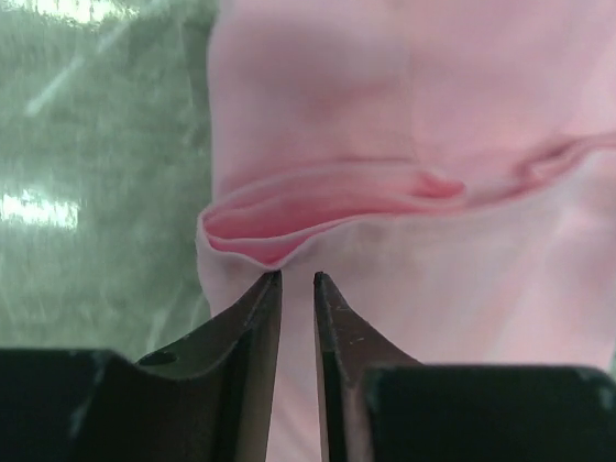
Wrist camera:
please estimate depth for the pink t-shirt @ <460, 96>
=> Its depth is about 180 mm.
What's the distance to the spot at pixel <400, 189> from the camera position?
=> The spot at pixel <400, 189> sits about 184 mm away.
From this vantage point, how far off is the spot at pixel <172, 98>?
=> Depth: 149 mm.
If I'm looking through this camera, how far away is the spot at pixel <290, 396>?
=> Somewhere near 201 mm.
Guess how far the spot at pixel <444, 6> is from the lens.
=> 163 mm or so.
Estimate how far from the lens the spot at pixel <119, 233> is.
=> About 159 mm.
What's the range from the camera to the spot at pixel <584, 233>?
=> Somewhere near 234 mm.
